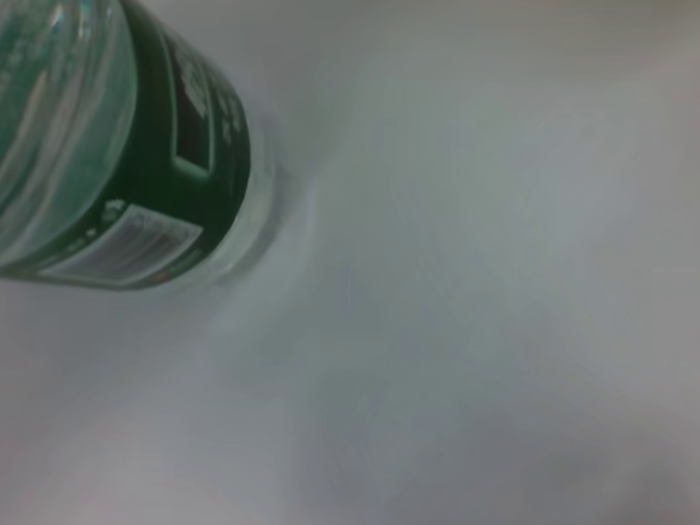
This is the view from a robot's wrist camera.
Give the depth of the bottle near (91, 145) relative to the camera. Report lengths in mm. 130
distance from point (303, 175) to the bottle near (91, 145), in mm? 90
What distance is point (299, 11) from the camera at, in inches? 8.7
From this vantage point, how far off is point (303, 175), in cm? 21.5
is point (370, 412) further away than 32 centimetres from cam No.
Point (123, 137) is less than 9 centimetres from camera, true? No.
